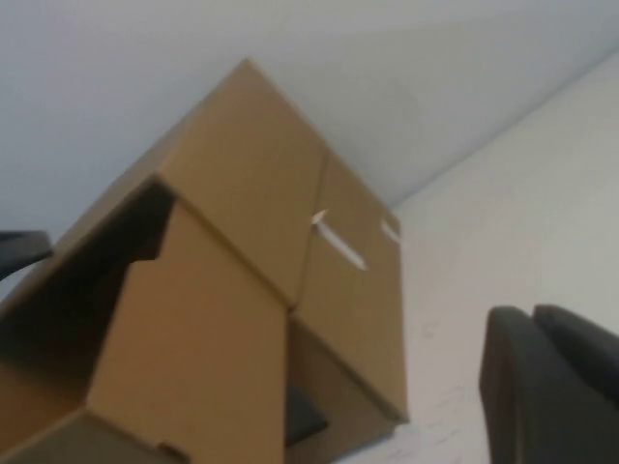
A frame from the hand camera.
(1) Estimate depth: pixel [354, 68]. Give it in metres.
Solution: 0.709
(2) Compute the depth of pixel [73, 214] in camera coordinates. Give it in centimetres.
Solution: 84.1
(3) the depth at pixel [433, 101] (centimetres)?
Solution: 73.8
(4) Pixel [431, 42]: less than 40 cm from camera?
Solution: no
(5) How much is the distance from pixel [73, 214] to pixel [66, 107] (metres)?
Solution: 0.166
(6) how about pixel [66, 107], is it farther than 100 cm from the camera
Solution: no
